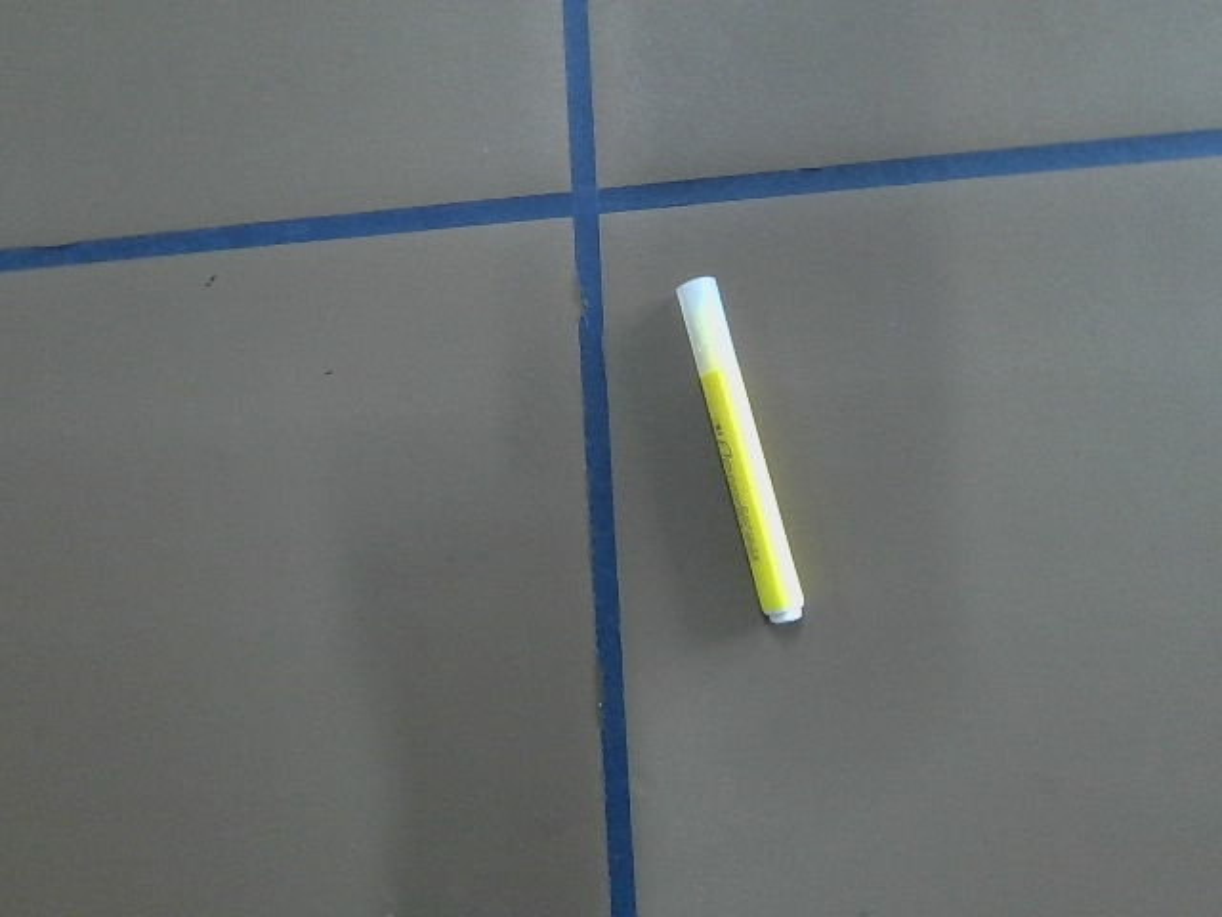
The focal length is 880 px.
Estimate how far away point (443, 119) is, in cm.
36.1
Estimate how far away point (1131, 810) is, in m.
0.321
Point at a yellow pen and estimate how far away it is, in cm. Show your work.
Position in the image: (741, 455)
Edges: (695, 279), (787, 622)
Span in the image = √((787 − 695)² + (622 − 279)²) = 355 px
Real span ≈ 13.3 cm
Distance from the camera = focal length × real span / span in the image = 880 × 13.3 / 355 = 33.0 cm
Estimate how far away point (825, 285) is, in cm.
34.1
